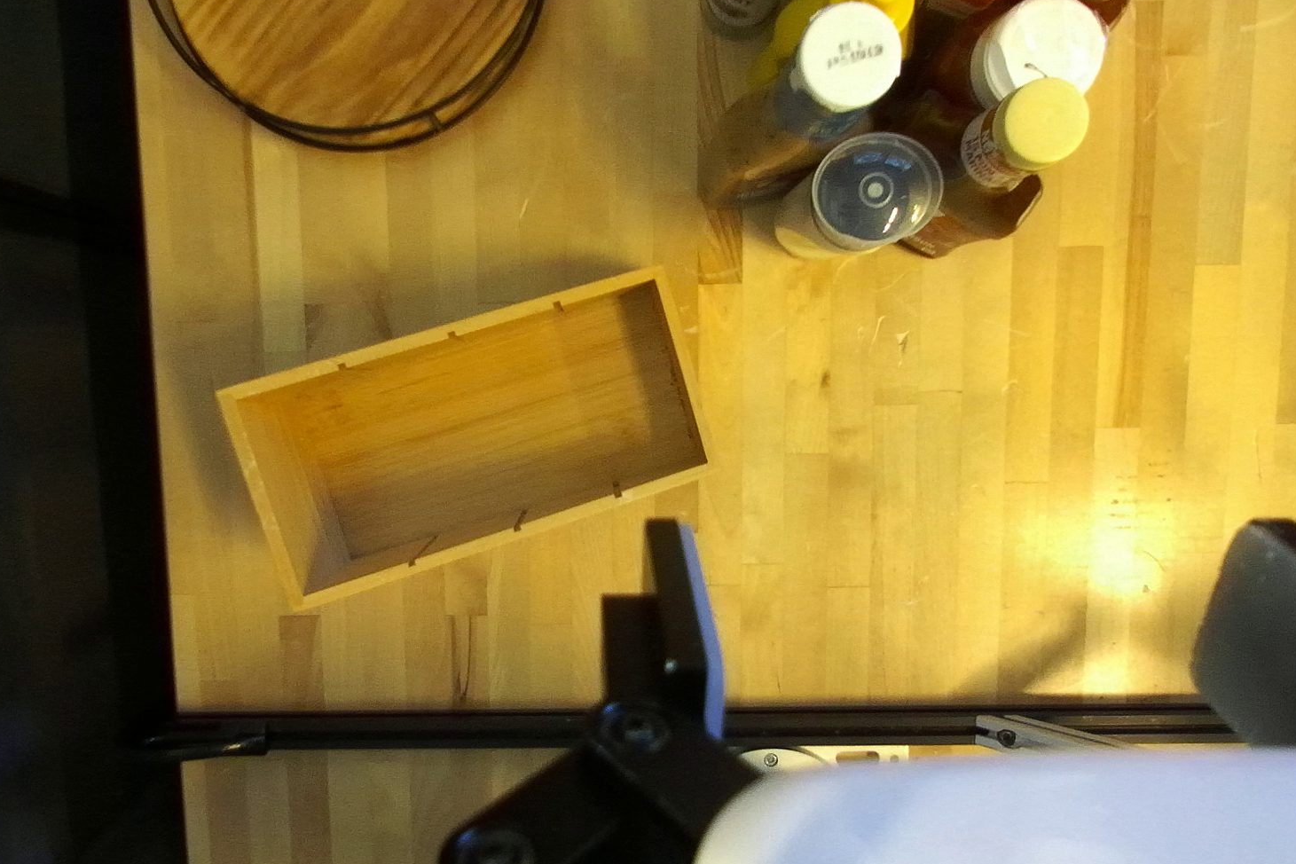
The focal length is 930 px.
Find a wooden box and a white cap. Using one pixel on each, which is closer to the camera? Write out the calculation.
Wooden box: at (467, 434), depth ≈ 60.2 cm
White cap: at (851, 42), depth ≈ 37.5 cm
Depths: 37.5 < 60.2
Closer to the camera: white cap
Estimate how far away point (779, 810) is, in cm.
7.7
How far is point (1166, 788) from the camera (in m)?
0.08
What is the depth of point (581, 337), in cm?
59.1
